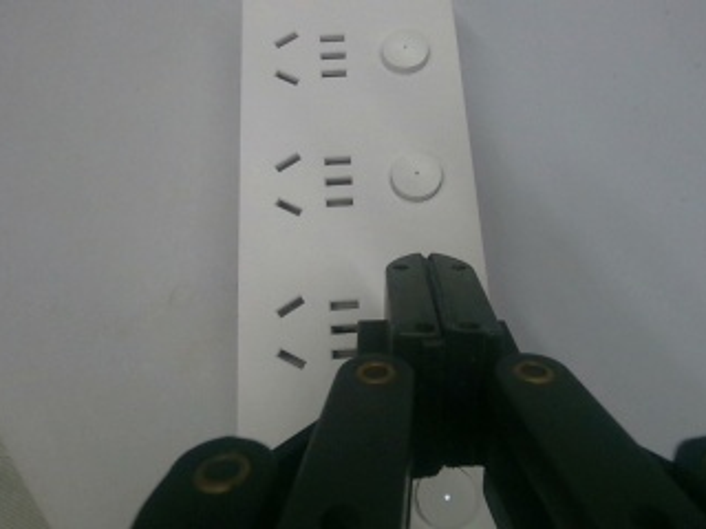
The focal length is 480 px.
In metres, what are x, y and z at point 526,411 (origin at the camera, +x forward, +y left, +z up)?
(0.062, -0.023, -0.019)

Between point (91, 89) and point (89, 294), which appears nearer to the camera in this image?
point (89, 294)

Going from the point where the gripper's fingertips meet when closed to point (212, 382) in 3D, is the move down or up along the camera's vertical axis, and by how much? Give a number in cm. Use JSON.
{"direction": "down", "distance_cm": 2.9}

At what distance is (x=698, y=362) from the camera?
14.9 centimetres

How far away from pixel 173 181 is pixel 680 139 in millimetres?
183

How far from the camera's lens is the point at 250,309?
12.8cm

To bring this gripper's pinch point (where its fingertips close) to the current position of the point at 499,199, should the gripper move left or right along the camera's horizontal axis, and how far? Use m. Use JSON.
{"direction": "right", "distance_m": 0.038}

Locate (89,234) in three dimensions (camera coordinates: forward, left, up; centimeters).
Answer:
(16.8, 9.0, 1.0)

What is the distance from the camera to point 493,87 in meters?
0.177

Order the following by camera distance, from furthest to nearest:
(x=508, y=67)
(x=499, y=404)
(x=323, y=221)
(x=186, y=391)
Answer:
(x=508, y=67) → (x=186, y=391) → (x=323, y=221) → (x=499, y=404)

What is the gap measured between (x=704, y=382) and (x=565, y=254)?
0.059 m

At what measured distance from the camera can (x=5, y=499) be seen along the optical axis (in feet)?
0.550

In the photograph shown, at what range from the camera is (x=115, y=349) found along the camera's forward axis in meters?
0.157

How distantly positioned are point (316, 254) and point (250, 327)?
0.026 metres

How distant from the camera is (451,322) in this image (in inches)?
3.02

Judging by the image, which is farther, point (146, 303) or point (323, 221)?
point (146, 303)

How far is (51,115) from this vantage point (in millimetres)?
180

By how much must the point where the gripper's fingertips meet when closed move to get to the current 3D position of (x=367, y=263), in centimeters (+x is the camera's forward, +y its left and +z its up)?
(1.7, 1.0, 0.9)

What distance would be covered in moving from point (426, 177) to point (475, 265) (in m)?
0.028

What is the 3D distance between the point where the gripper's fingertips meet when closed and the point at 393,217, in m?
0.029

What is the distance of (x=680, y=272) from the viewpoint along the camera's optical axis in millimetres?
157

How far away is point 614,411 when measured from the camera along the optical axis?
0.147m

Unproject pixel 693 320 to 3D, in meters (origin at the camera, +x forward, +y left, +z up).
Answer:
(0.152, -0.113, -0.019)

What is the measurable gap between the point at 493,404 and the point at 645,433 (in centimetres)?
10.6

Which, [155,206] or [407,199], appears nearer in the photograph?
[407,199]

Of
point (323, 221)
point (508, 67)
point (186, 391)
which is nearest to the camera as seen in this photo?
point (323, 221)

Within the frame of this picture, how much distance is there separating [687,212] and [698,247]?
0.013 meters
